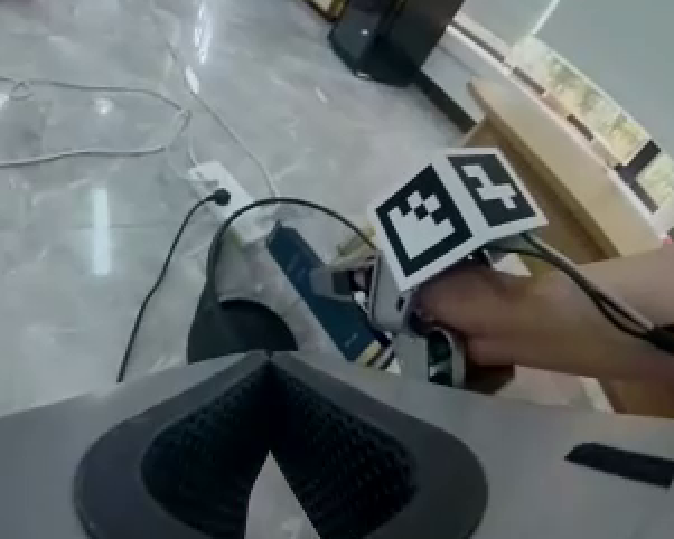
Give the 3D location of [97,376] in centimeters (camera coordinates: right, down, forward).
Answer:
(-33.1, 17.4, 41.8)

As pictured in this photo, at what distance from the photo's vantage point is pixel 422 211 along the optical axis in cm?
20.6

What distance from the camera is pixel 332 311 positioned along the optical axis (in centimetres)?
34.4

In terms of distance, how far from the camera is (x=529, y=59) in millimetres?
1577

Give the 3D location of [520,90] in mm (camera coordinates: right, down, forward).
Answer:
(937, -810, 1465)

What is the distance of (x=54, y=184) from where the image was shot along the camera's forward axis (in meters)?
0.496

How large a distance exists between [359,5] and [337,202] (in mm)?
1252

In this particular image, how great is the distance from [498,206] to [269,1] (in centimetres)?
234.4

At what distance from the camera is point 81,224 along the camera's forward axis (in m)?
0.499

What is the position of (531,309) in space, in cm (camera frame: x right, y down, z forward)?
(12.6, 3.0, 22.0)

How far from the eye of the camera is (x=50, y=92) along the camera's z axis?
1.872ft

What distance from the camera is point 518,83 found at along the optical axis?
153.5 centimetres

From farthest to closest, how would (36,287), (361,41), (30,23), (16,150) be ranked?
(361,41)
(30,23)
(16,150)
(36,287)

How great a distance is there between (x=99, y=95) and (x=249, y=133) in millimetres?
433

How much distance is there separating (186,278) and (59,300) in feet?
0.714

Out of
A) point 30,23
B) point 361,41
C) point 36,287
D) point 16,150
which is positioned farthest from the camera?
point 361,41

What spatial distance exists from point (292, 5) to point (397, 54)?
1.027m

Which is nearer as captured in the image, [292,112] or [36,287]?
[36,287]

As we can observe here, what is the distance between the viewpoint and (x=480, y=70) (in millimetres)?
1587

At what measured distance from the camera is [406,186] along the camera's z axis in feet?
0.702

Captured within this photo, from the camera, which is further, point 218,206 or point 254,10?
point 254,10

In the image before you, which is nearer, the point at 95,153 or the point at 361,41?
the point at 95,153

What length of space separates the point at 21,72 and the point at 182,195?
0.613m
